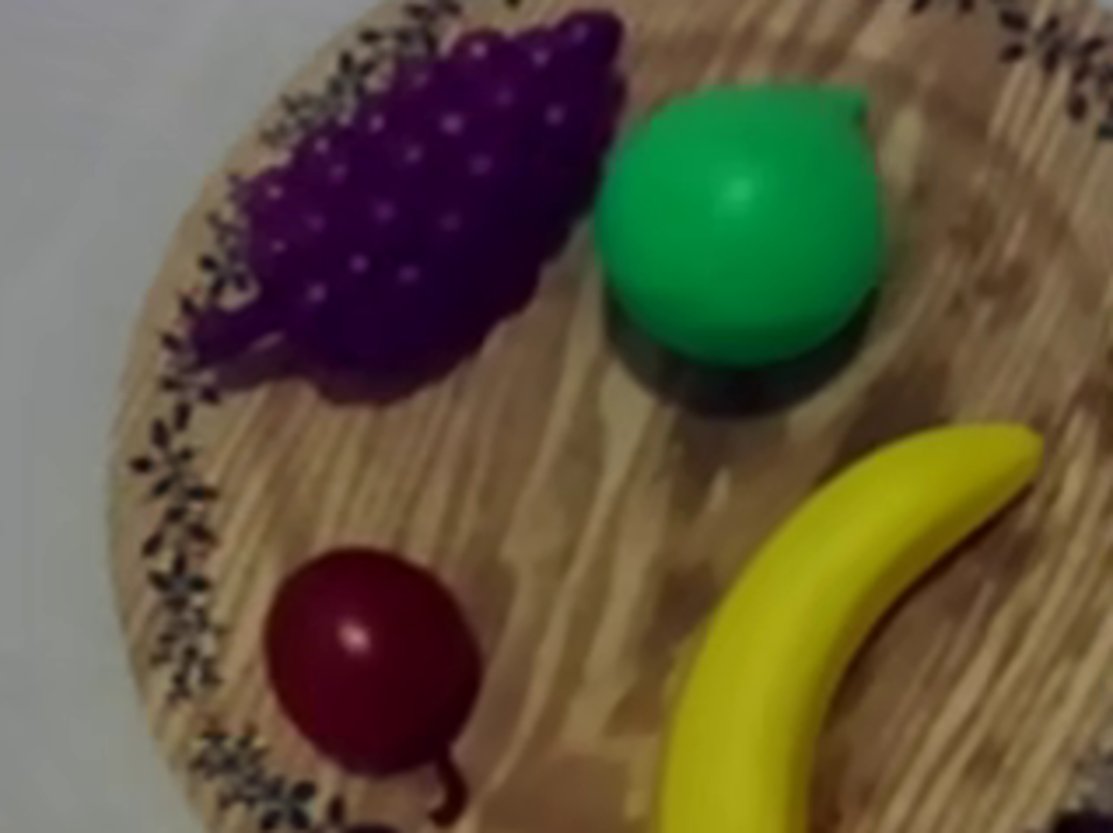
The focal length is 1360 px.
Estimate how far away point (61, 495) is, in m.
0.389
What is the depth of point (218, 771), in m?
0.350
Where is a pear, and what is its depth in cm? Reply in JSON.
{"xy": [740, 215], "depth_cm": 30.2}
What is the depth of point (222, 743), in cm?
35.1
